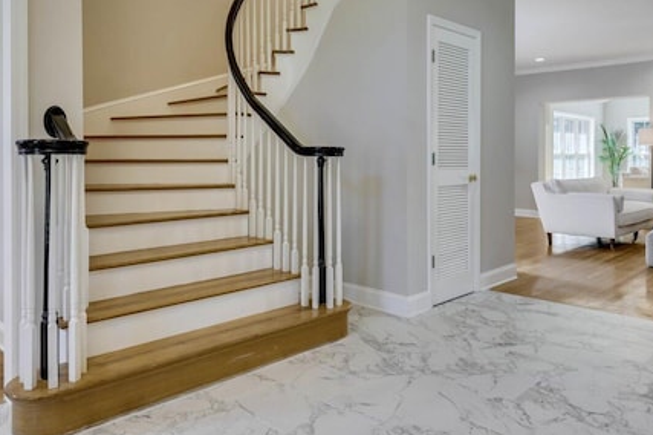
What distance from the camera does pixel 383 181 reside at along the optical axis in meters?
3.73

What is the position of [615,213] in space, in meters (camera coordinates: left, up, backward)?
(-3.33, 0.05, -6.16)

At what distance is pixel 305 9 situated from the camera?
162 inches

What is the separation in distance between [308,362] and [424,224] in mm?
1373

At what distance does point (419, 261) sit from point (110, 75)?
10.7 ft

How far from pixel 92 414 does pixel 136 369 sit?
0.23 m

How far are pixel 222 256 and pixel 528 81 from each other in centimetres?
807

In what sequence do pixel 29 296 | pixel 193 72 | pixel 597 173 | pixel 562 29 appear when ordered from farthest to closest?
1. pixel 597 173
2. pixel 562 29
3. pixel 193 72
4. pixel 29 296

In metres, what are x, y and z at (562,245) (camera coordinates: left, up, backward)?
(-2.91, -0.34, -6.65)

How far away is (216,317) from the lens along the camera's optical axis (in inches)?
114

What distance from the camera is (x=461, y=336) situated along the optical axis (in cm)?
331

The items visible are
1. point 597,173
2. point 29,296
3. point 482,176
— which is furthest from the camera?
point 597,173

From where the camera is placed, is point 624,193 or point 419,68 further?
point 624,193

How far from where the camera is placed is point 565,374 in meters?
2.76

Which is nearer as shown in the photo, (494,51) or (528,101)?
(494,51)

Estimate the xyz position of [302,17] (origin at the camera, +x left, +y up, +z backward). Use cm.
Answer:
(19, 160, -420)

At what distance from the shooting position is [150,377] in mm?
2407

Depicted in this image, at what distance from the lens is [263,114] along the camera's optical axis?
131 inches

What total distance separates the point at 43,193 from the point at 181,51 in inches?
134

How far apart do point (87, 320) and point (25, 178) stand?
68 centimetres

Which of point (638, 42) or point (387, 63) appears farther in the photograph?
point (638, 42)

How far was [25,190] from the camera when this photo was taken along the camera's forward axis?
217cm

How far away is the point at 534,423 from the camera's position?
2258 mm
